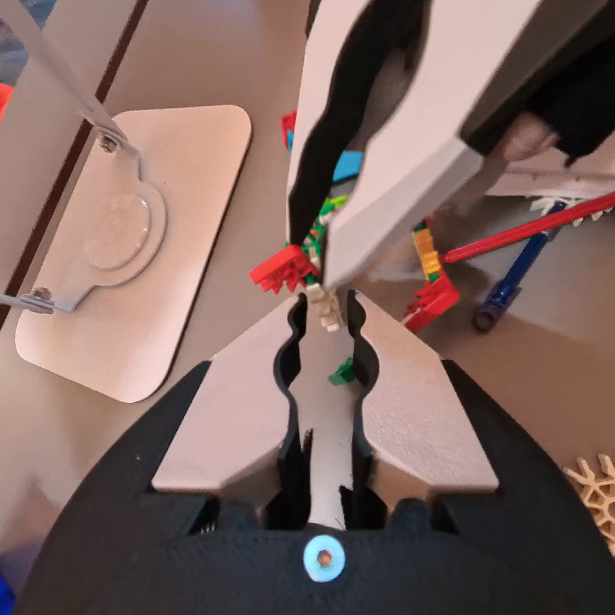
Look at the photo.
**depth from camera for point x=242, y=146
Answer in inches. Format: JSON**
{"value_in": 9.7}

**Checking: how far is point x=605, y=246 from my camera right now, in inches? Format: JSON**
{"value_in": 5.6}

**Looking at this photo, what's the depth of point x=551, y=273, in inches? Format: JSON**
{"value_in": 5.8}

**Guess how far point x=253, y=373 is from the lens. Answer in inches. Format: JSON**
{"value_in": 3.5}

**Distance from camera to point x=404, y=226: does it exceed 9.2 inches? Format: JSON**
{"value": false}

